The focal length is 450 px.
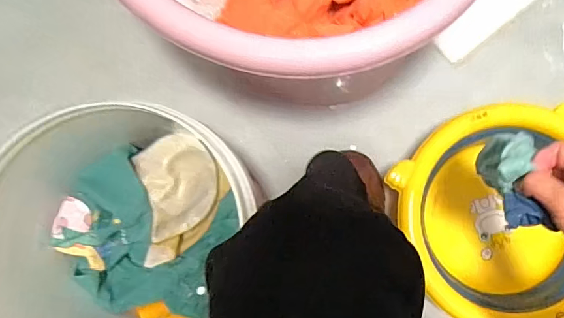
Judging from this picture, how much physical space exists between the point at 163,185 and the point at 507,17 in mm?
562

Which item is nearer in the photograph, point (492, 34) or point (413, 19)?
point (413, 19)

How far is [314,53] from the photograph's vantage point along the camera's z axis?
0.387 m

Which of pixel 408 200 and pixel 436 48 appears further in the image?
pixel 436 48

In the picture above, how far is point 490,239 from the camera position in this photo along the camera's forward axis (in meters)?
0.616

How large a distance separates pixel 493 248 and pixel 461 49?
310mm

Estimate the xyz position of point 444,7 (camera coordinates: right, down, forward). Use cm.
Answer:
(14.4, -13.4, 37.5)

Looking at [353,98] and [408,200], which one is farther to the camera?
[353,98]

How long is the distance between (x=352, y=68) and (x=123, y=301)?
41.7 cm

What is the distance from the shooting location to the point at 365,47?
1.245 ft

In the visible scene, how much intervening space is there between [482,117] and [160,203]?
1.320 ft

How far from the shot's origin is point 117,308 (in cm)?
58.3

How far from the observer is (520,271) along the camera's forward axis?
59.9cm

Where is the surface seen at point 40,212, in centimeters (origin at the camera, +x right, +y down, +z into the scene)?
(-26.5, 5.9, 54.7)

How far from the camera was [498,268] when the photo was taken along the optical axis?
0.611m

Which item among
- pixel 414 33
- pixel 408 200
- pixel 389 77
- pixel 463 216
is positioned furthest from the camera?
pixel 389 77

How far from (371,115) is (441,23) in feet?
1.039

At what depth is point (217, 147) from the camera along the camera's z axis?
0.444 meters

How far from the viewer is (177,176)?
0.525m

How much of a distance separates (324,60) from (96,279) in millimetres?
401

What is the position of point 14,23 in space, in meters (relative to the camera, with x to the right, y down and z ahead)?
(-0.452, -0.234, 0.846)

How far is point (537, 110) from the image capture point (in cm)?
54.1

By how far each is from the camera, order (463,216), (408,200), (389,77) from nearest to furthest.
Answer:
(408,200), (463,216), (389,77)
